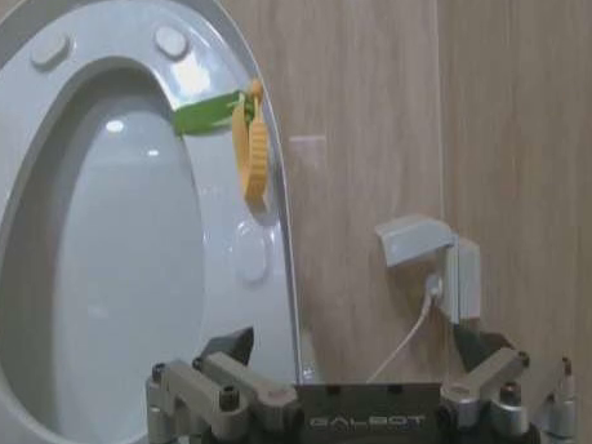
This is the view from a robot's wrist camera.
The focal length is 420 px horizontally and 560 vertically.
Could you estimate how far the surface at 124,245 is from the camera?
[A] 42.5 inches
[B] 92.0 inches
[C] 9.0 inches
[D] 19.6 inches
D
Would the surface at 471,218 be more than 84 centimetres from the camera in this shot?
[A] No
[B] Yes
A
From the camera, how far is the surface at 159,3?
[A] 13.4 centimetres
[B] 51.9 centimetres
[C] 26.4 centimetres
B
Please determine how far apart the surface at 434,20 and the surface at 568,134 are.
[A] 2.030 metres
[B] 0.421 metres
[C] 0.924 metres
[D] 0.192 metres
B
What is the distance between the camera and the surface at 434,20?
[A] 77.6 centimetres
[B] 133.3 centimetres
A
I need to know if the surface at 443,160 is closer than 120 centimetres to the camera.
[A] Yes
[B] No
A
